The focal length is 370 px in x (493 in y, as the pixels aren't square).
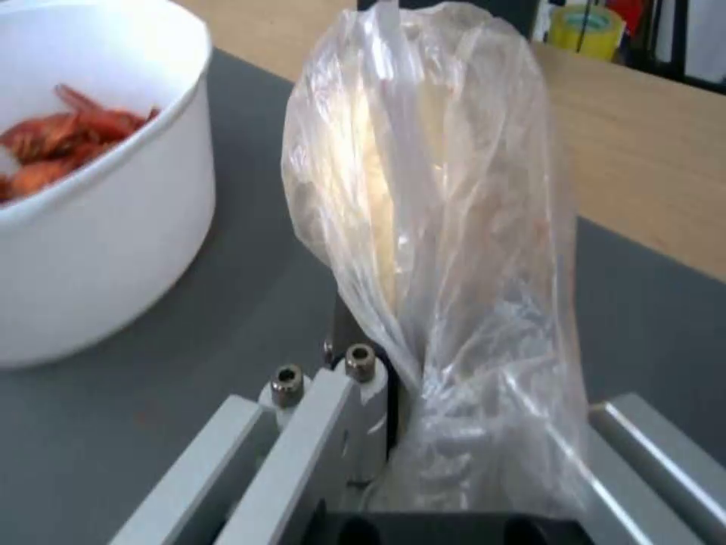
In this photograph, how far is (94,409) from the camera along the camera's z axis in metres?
0.20

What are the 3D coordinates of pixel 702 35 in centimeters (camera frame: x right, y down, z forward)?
(189.9, -101.3, 205.0)

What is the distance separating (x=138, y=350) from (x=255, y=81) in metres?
0.26

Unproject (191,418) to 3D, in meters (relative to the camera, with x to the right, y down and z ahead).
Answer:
(-0.093, 0.058, 0.199)

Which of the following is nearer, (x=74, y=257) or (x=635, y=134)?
(x=74, y=257)

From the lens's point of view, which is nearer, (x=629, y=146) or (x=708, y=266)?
(x=708, y=266)

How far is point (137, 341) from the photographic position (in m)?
0.23

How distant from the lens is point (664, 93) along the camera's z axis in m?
0.39

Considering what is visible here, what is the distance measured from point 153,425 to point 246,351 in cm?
5.5

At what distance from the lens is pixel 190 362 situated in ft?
0.71

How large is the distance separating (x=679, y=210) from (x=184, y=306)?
1.215ft

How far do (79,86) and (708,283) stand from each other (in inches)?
19.98

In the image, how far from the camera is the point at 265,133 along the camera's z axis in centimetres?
34.5

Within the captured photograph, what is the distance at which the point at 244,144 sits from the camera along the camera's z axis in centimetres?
33.5

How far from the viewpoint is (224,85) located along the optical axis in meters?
0.40

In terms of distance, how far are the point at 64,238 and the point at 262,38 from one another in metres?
0.35

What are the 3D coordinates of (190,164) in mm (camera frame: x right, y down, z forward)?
(-113, -55, 241)

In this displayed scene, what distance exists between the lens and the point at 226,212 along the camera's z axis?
0.942 feet

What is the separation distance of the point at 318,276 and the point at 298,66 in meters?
0.25

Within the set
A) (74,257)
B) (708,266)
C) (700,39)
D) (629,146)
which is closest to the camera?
(74,257)

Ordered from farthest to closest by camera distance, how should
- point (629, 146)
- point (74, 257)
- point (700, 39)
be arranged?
point (700, 39) > point (629, 146) > point (74, 257)

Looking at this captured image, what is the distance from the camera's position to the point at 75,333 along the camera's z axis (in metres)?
0.21

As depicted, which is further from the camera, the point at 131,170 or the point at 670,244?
the point at 670,244
